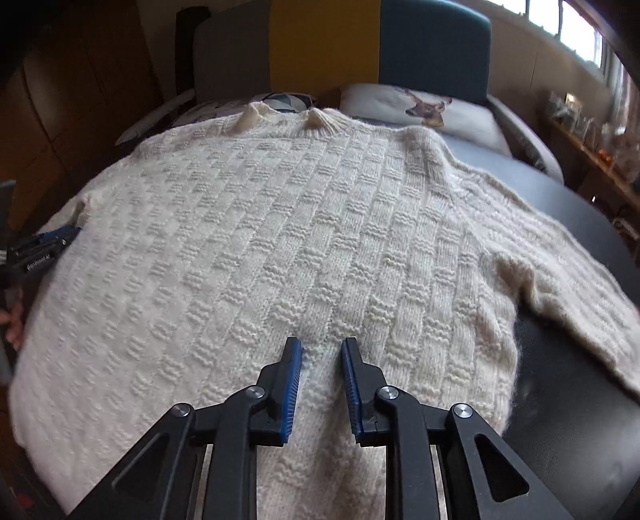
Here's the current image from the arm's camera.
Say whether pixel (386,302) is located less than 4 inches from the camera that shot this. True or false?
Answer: False
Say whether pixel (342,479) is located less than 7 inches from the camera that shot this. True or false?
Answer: True
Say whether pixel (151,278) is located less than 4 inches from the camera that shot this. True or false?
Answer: False
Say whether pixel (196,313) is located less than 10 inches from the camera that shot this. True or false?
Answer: True
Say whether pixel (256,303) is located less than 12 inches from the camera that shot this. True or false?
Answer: True
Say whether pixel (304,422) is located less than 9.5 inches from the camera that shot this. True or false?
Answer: True
